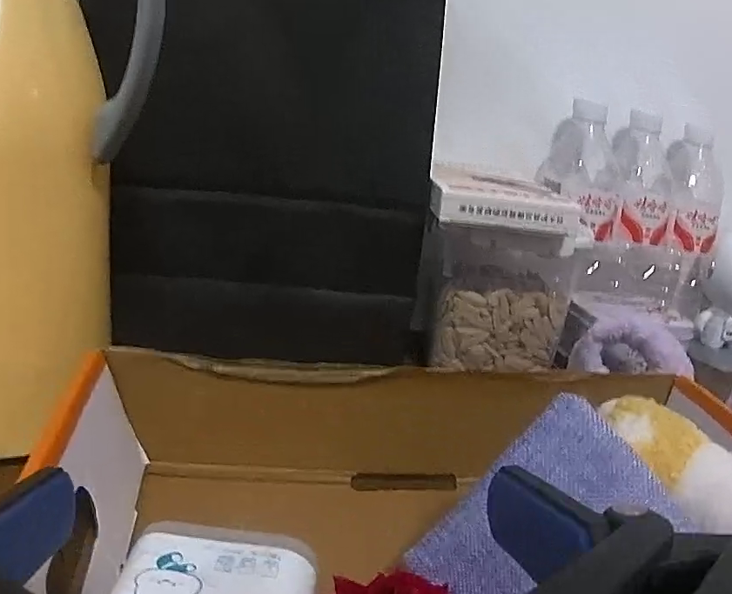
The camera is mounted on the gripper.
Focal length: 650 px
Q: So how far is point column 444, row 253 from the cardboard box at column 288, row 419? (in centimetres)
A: Around 18.5 cm
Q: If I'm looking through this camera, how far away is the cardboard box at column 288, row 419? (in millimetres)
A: Around 316 mm
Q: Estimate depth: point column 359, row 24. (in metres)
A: Around 0.403 m
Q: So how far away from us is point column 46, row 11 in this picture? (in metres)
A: Around 0.268 m
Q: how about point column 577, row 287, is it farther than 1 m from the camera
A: No
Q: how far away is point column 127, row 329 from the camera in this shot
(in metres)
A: Around 0.443 m
